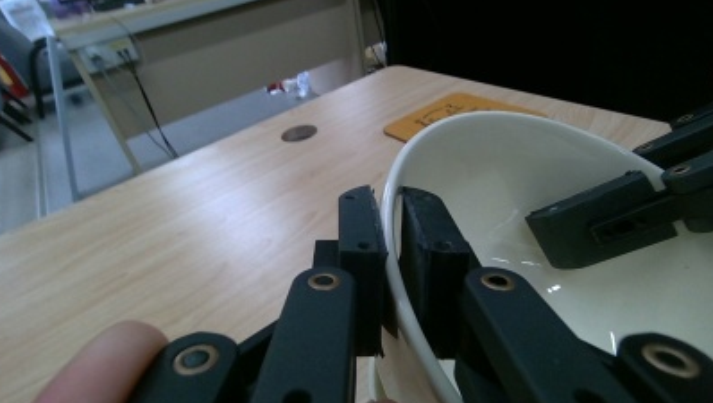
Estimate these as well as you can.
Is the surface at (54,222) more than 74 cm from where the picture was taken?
No.
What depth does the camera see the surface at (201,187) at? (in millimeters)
442
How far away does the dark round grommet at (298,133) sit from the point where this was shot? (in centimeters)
51.6
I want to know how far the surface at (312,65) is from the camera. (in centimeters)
180.3
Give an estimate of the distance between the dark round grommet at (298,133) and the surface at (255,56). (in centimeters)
126.7
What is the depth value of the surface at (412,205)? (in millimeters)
94
